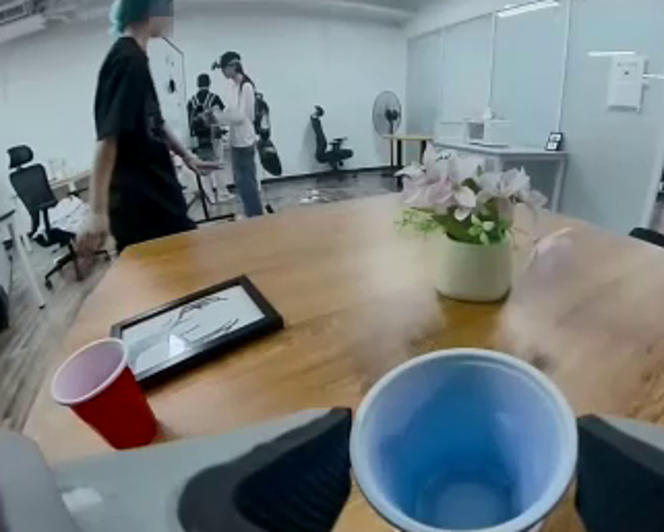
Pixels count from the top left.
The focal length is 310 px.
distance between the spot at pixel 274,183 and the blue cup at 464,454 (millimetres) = 5343
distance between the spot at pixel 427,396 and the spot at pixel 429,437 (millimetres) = 18
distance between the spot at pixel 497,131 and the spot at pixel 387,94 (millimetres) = 3084
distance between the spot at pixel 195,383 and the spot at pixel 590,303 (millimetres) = 467
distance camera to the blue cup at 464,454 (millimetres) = 103
